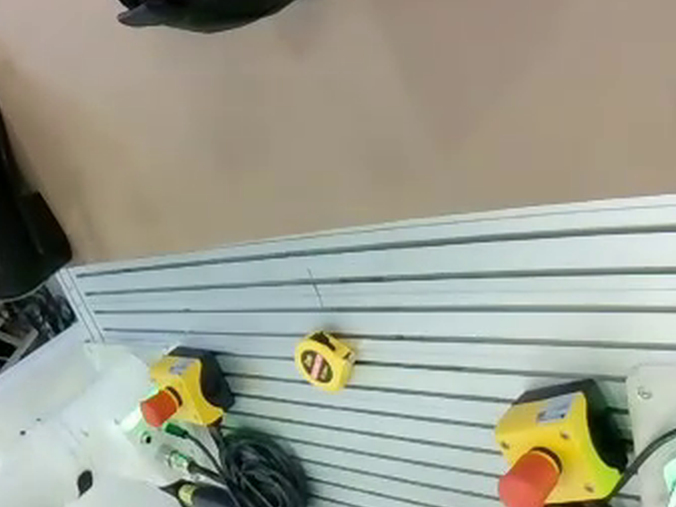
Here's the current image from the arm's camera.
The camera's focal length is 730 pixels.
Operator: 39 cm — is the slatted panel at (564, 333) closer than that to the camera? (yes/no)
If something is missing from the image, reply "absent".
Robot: No
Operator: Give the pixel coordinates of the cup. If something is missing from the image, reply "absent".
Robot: absent
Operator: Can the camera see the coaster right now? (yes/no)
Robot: No
